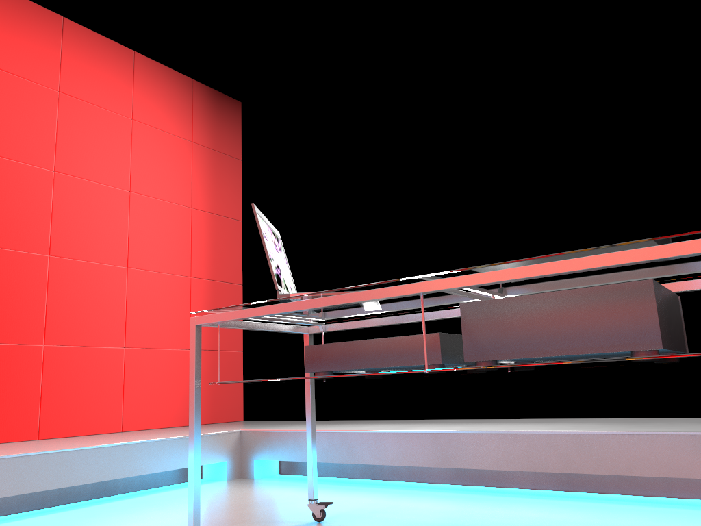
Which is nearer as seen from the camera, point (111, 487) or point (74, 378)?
point (111, 487)

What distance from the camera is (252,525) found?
209cm

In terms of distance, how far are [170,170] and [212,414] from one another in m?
1.71

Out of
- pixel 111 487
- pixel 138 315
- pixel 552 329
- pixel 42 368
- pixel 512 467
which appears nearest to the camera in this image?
pixel 552 329

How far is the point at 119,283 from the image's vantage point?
375cm

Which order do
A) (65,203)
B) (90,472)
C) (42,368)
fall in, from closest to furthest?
(90,472) < (42,368) < (65,203)

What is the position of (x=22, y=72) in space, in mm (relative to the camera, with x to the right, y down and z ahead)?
(-1864, -1083, 3448)

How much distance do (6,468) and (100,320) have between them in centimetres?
137

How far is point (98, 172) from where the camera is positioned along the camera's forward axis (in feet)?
12.3

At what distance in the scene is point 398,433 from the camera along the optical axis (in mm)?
2738

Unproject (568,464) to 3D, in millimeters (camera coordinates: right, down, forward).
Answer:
(823, 759, 2292)

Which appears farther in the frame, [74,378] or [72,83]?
[72,83]

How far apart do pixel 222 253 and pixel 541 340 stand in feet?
11.3

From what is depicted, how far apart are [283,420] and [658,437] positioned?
2612 mm

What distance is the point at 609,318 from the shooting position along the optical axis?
1270 mm

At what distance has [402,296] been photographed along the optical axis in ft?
4.61

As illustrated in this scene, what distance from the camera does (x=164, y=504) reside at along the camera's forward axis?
2575 mm

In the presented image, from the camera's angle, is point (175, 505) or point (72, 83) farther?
point (72, 83)

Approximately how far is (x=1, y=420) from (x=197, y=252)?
1646 mm

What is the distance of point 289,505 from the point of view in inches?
95.9

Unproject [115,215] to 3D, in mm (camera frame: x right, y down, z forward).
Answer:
(-1472, -298, 3800)

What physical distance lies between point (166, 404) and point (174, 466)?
1.02 metres

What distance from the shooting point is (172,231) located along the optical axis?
163 inches
